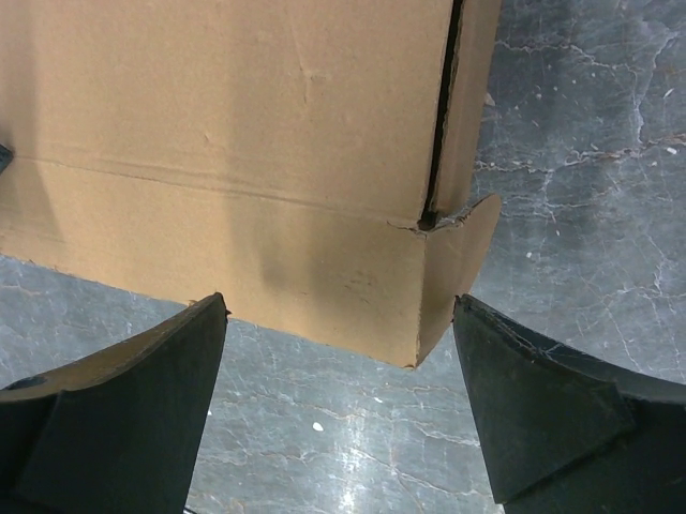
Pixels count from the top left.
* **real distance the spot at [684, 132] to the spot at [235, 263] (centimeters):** 18.1
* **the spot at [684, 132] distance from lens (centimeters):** 15.9
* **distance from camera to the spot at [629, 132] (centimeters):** 16.6
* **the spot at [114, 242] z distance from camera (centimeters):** 18.9
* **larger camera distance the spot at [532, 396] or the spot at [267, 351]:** spot at [267, 351]
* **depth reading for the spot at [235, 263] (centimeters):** 16.5
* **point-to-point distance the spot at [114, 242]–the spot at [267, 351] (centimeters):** 12.8
